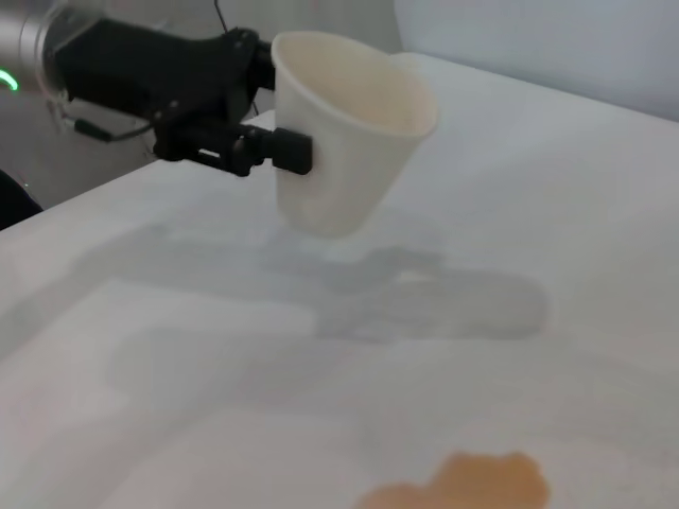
Which is the more faraway one, point (x=201, y=385) or point (x=230, y=220)? Answer: Point (x=230, y=220)
dist point (x=71, y=230) to point (x=270, y=146) (cm)? Answer: 38.9cm
Which is farther away in this picture, point (x=71, y=230) or point (x=419, y=34)? Answer: Point (x=419, y=34)
quick check: point (x=321, y=222) or point (x=5, y=404) closer to cam? Answer: Point (x=321, y=222)
